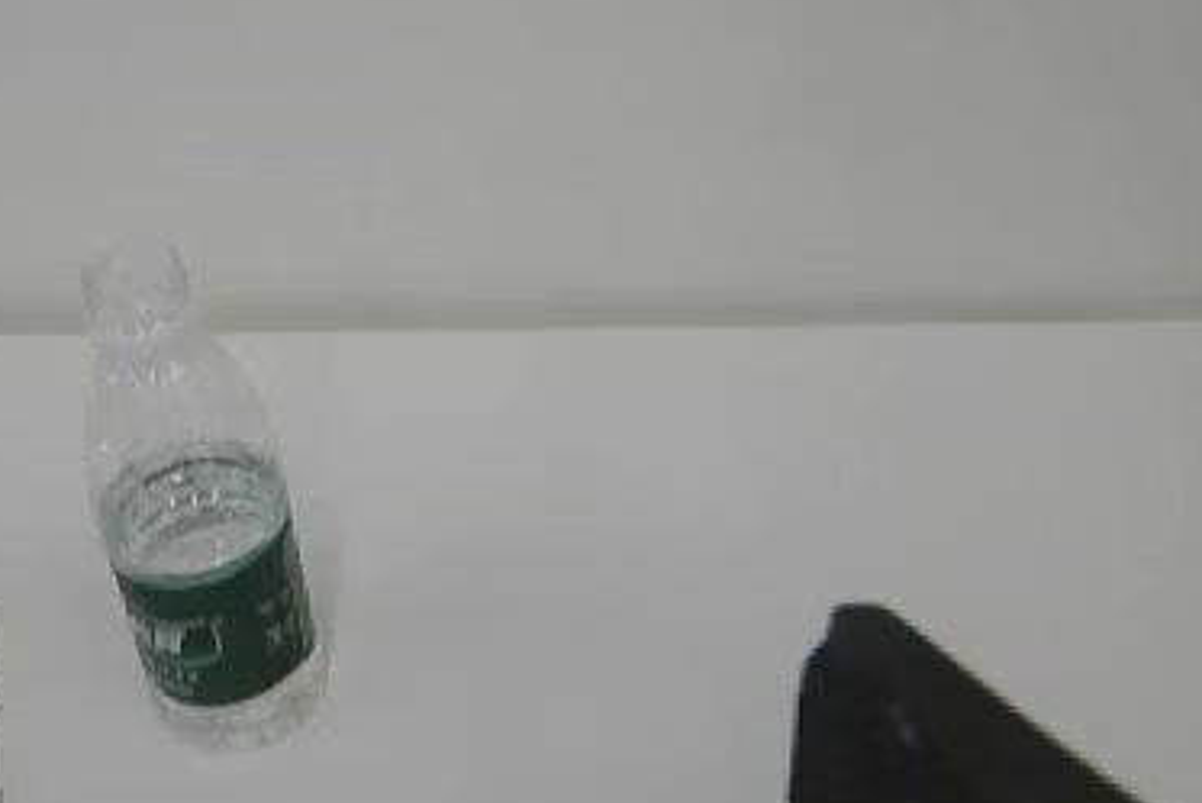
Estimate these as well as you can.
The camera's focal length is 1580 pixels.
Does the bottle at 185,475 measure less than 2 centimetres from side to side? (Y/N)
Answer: N
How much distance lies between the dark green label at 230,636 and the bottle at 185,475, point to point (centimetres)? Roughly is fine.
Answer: 6 centimetres
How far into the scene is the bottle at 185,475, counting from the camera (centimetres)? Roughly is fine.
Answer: 47 centimetres
